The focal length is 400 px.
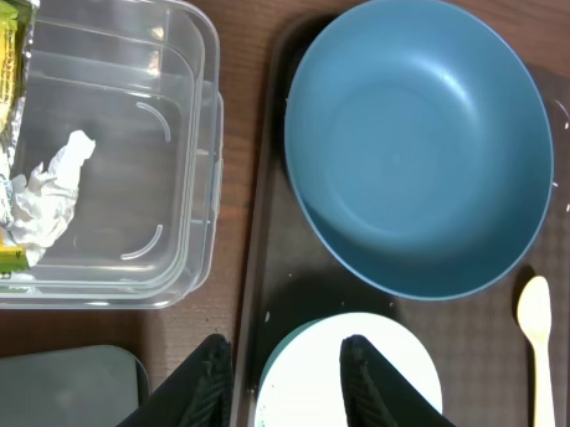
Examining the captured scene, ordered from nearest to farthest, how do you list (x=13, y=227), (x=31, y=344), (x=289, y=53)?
(x=13, y=227) < (x=31, y=344) < (x=289, y=53)

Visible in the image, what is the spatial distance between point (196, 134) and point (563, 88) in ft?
1.057

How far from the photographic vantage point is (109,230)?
0.830 feet

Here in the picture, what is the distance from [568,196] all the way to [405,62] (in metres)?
0.194

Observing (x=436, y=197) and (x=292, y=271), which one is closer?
(x=292, y=271)

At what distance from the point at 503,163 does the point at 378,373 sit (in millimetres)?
292

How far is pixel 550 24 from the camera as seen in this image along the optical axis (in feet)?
1.219

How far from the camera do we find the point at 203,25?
28.1 cm

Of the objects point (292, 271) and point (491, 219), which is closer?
point (292, 271)

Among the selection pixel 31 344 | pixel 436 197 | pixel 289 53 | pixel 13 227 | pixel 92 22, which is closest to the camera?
pixel 13 227

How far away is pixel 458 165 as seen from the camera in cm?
32.5

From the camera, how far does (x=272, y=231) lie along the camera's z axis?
0.927 feet

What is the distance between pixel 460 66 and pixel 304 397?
10.53 inches

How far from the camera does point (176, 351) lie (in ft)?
0.854

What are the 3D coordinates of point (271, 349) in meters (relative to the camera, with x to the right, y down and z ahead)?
(-0.010, 0.093, 0.276)

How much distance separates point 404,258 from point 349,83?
13.6cm

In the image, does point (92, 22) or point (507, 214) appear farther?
point (507, 214)

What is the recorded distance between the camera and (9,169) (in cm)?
18.5

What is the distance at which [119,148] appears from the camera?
0.847ft

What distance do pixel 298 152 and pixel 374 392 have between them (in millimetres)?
219

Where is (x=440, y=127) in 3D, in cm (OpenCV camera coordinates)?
(12.5, -6.9, 32.4)

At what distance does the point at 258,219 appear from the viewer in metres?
0.280

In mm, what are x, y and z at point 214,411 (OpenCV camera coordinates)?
(-14, 39, 79)
